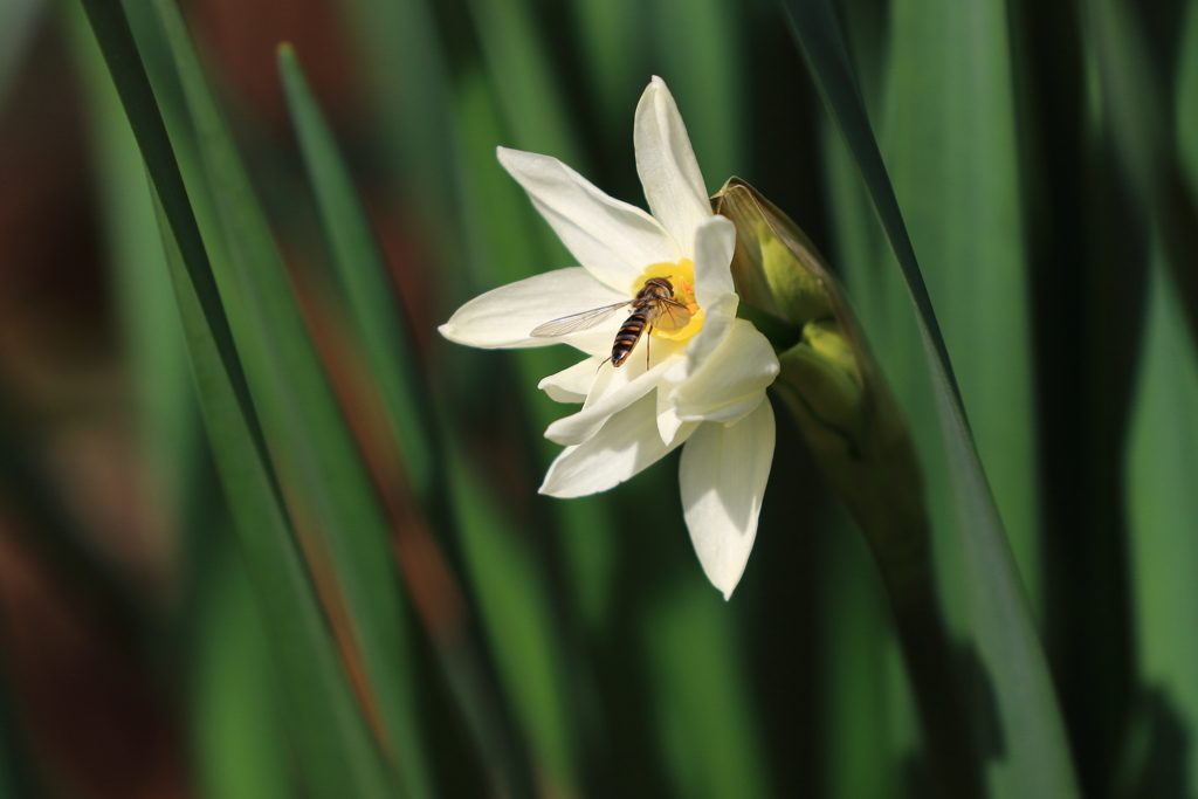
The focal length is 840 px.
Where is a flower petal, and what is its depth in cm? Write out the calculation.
Location: (727, 493)
Edge pixels: (714, 584), (757, 406)
Size in the image = sqrt((757 - 714)^2 + (584 - 406)^2) = 183 px
Actual size ≈ 1.5 cm
Distance = focal length * actual size / size in the image = 840 * 1.5 / 183 = 6.9 cm
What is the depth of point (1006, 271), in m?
0.098
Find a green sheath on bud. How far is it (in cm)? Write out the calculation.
Location: (831, 383)
Edge pixels: (734, 178), (920, 577)
Size in the image = sqrt((920 - 734)^2 + (577 - 178)^2) = 440 px
Actual size ≈ 3.8 cm
Distance = focal length * actual size / size in the image = 840 * 3.8 / 440 = 7.3 cm
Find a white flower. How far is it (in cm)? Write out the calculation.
Location: (660, 364)
Edge pixels: (556, 159), (725, 598)
Size in the image = sqrt((725 - 556)^2 + (598 - 159)^2) = 470 px
Actual size ≈ 3.9 cm
Distance = focal length * actual size / size in the image = 840 * 3.9 / 470 = 7.0 cm
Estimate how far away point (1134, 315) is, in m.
0.102
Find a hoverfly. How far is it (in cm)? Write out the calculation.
Location: (637, 322)
Edge pixels: (530, 335), (686, 305)
Size in the image = sqrt((686 - 530)^2 + (335 - 305)^2) = 159 px
Actual size ≈ 1.4 cm
Distance = focal length * actual size / size in the image = 840 * 1.4 / 159 = 7.4 cm
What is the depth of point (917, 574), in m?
0.082
